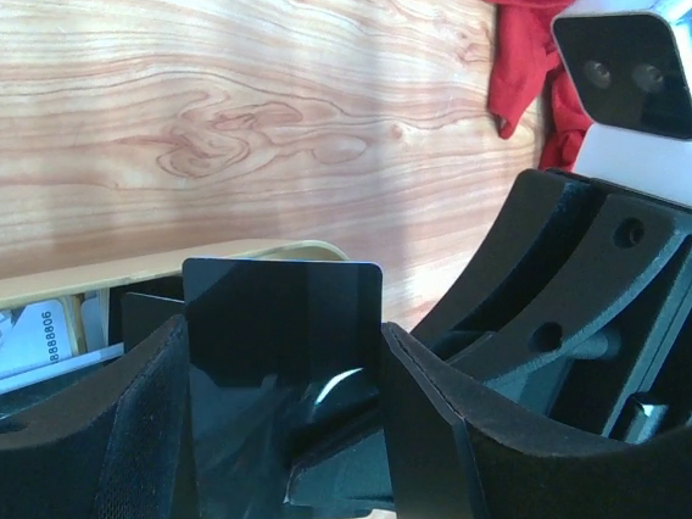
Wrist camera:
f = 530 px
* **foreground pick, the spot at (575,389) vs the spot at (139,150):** The spot at (575,389).
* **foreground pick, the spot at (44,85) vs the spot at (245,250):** The spot at (44,85).
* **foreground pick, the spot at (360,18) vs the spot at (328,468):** The spot at (328,468).
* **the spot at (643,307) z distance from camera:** 13.9 centimetres.
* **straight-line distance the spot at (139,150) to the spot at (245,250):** 5.5 centimetres.
